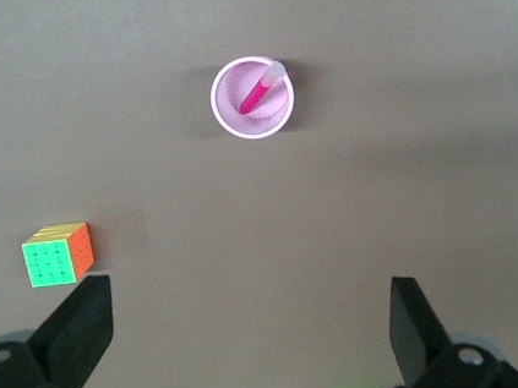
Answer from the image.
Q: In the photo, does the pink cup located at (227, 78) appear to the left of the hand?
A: yep
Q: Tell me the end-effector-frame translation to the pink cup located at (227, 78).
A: 0.055 m to the left / 0.083 m up / 0.409 m forward
